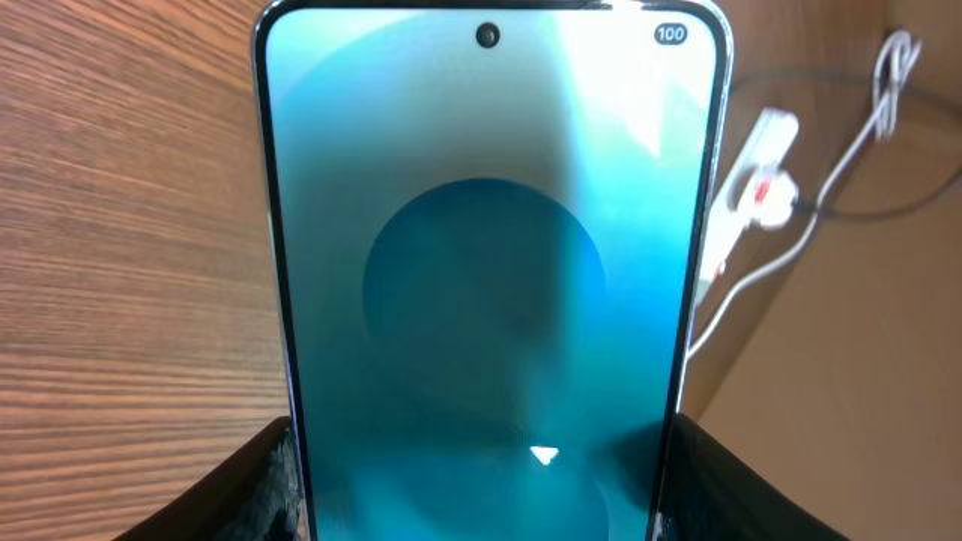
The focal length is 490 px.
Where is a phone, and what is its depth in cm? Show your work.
Location: (489, 129)
Endpoints: (277, 270), (695, 270)
Size in the image = 695 - 277 = 418 px
Actual size ≈ 6.8 cm
Distance from the camera = focal length × actual size / size in the image = 490 × 6.8 / 418 = 8.0 cm
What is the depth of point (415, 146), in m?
0.07
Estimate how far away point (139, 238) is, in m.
0.18
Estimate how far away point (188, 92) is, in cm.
17.1
